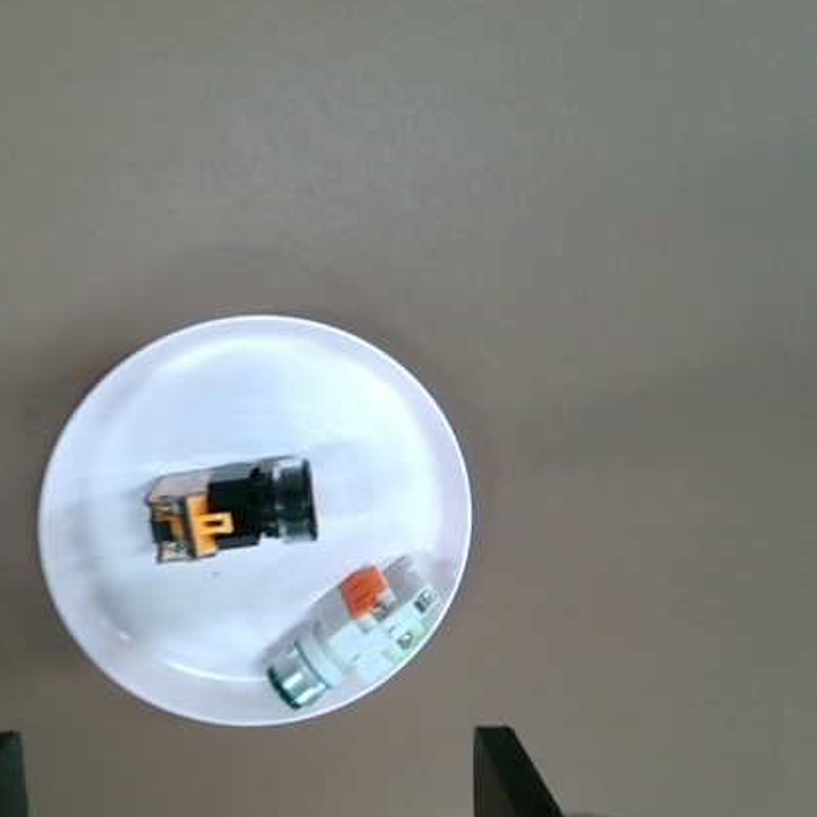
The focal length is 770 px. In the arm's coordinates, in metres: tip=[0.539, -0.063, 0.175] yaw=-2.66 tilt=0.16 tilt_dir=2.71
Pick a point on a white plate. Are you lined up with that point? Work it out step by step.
White plate: pixel (239, 387)
Going straight down, the gripper lands at: (231, 530)
Error right in the image ~ 0.006 m
Error up in the image ~ 0.051 m
Image right, in the arm's axes = (cos(yaw), sin(yaw)) = (cos(-2.66), sin(-2.66)) = (-0.886, -0.463)
Image up, in the arm's axes = (-sin(yaw), cos(yaw)) = (0.463, -0.886)
Move = error right * image right + error up * image up = 0.006 * (-0.886, -0.463) + 0.051 * (0.463, -0.886) = (0.018, -0.048) m
Target = tip + move = (0.539, -0.063) + (0.018, -0.048) = (0.557, -0.111) m
Length of the move = sqrt(0.018**2 + (-0.048)**2) = 0.051 m
Lined up (within 0.02 m)? 0.051 >= 0.02, so no
